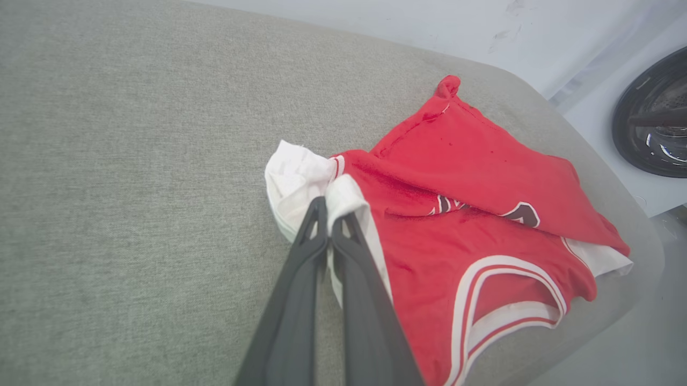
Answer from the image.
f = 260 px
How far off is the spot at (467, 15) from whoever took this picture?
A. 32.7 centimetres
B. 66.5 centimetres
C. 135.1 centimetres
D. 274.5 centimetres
B
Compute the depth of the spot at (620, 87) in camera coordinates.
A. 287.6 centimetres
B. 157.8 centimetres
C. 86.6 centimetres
C
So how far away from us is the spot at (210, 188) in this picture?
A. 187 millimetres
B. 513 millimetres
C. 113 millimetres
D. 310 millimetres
A
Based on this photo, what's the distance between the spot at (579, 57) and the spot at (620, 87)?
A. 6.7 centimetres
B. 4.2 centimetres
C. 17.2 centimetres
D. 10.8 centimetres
C
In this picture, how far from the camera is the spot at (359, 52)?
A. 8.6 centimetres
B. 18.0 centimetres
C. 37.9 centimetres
C
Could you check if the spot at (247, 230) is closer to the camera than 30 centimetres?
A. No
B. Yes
B
